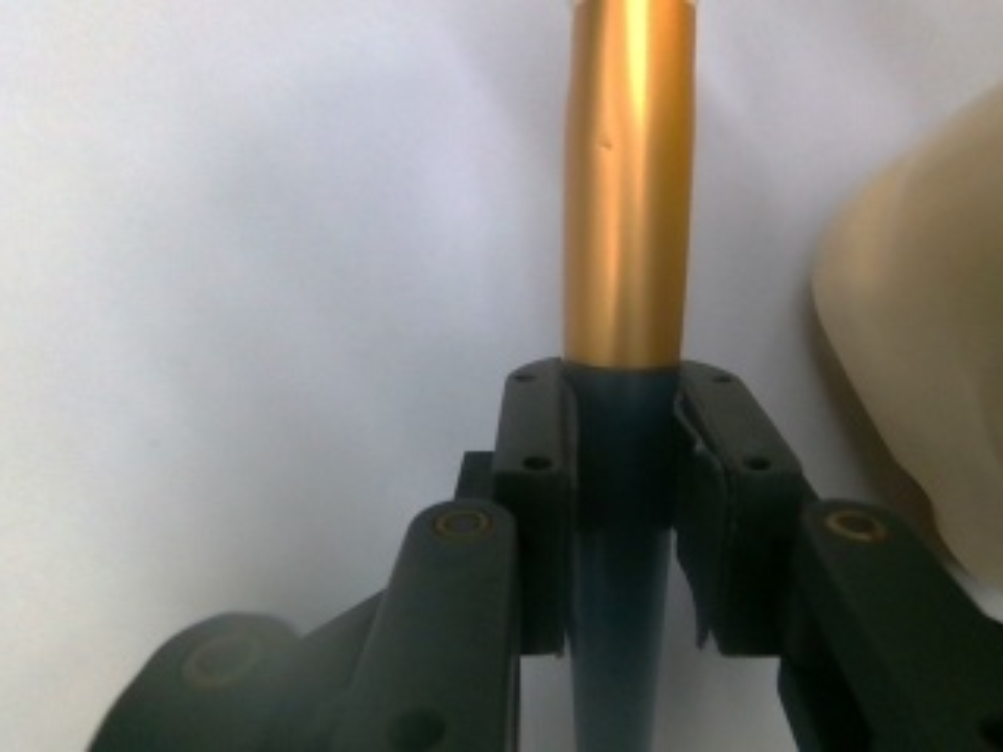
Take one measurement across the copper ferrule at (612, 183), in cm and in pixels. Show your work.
Physical size ~ 1.4 cm
Edges: (565, 182), (690, 185)
Size in pixels = sqrt((690 - 565)**2 + (185 - 182)**2) = 125 px
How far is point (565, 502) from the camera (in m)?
0.074
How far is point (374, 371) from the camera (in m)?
0.137
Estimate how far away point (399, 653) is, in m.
0.053
